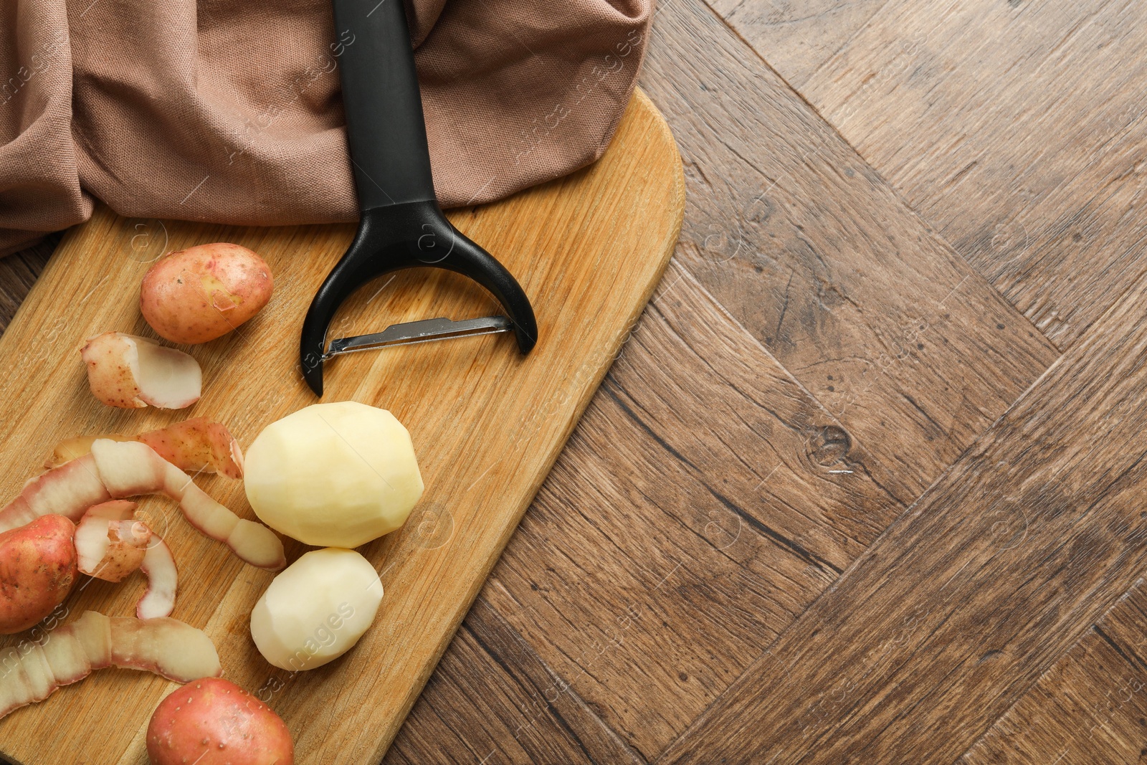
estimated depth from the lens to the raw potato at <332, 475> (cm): 27.4
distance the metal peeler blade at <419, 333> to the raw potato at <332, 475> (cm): 5.1
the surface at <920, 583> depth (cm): 31.4
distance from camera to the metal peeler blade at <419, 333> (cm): 29.4
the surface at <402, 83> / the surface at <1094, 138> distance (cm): 23.0
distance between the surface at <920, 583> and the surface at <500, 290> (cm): 16.8
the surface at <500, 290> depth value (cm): 29.2
